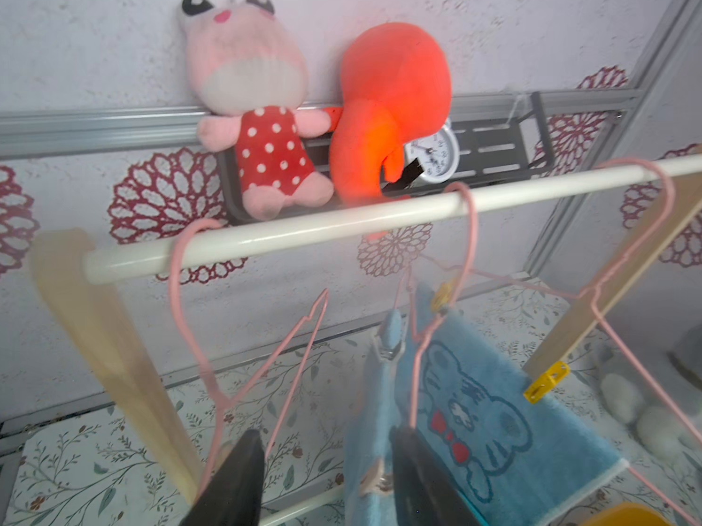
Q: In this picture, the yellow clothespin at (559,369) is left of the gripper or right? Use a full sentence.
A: The lateral correction needed for the yellow clothespin at (559,369) is to the right.
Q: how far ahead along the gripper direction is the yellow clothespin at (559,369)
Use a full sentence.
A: The forward distance from the fingertips along the gripper's pointing direction to the yellow clothespin at (559,369) is 16.2 cm.
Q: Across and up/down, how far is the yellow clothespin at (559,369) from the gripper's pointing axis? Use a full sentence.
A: To center the yellow clothespin at (559,369) on the tool axis, the gripper moves 21.4 cm right and 13.1 cm down.
